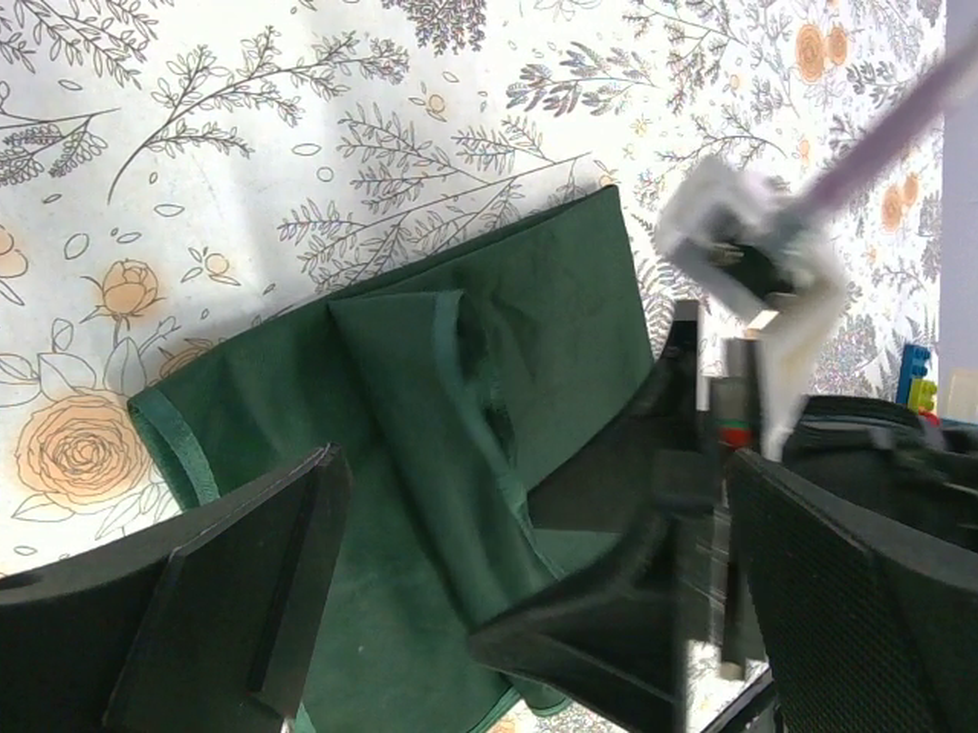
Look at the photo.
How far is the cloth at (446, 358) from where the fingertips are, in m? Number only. 0.122
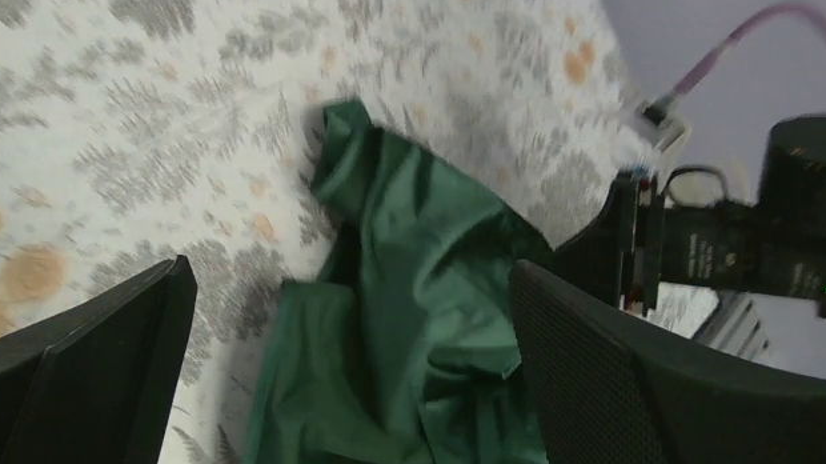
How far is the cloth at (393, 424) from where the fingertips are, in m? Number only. 0.274
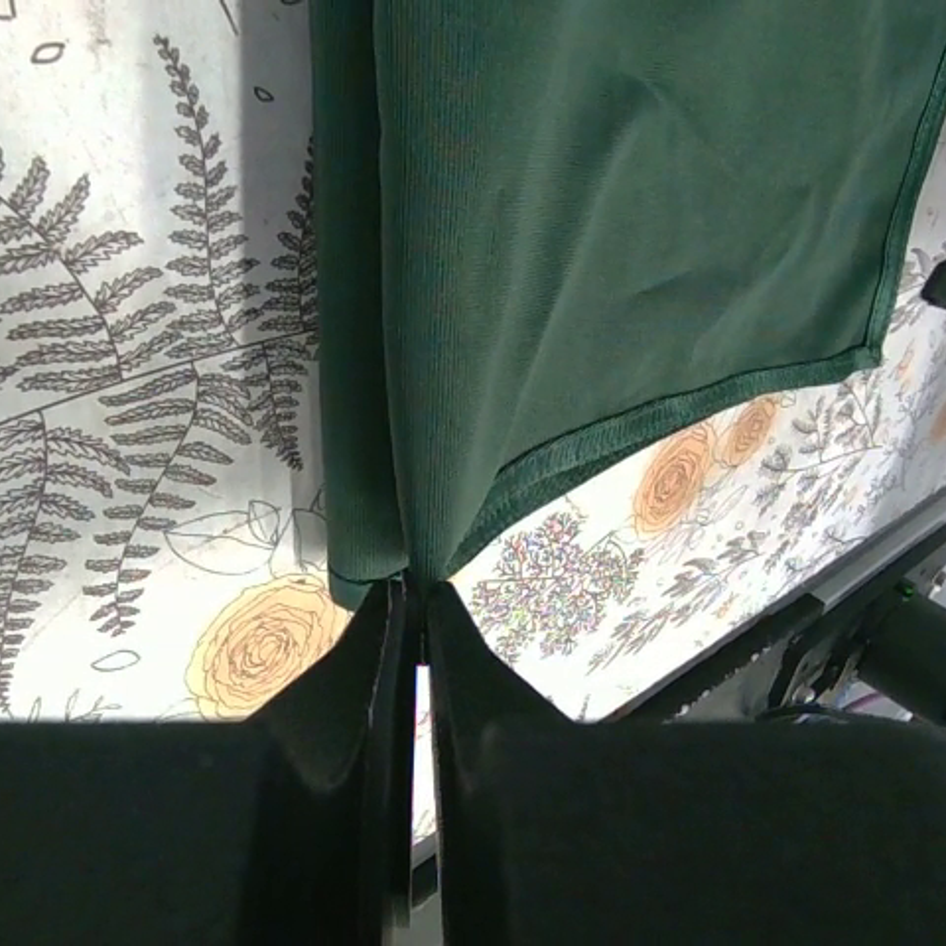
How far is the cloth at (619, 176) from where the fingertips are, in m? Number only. 0.098
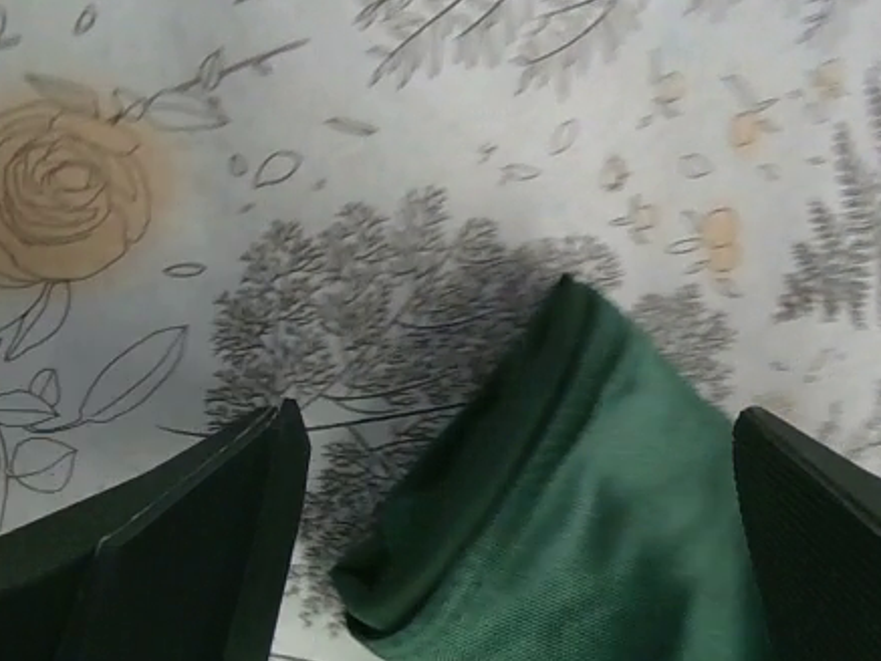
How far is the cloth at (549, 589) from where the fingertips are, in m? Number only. 0.046
